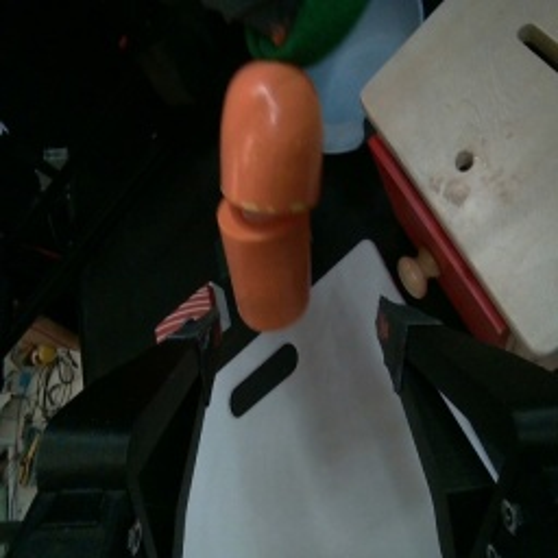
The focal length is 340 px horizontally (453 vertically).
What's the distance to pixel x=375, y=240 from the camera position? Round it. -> The range from the camera to pixel x=375, y=240 is 31 centimeters.
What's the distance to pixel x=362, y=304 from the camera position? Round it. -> The range from the camera to pixel x=362, y=304 is 31 centimeters.
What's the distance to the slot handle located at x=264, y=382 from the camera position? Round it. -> The range from the camera to the slot handle located at x=264, y=382 is 33 centimeters.
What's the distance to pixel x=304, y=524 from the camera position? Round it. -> The range from the camera to pixel x=304, y=524 is 28 centimeters.
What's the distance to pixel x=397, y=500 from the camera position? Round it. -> The range from the camera to pixel x=397, y=500 is 25 centimeters.
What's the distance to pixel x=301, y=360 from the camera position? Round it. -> The range from the camera to pixel x=301, y=360 is 32 centimeters.
